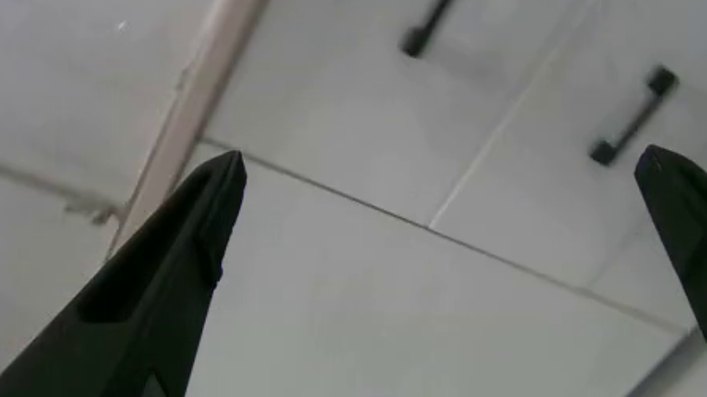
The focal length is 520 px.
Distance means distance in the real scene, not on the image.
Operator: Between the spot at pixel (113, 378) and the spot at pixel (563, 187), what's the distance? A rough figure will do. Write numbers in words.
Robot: Four hundred forty-seven millimetres
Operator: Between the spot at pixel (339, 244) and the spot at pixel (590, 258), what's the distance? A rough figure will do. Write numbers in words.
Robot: Two hundred fifty-four millimetres
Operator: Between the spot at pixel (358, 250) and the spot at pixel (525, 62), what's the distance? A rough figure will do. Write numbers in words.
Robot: Two hundred fifteen millimetres
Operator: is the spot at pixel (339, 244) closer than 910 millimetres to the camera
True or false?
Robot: True
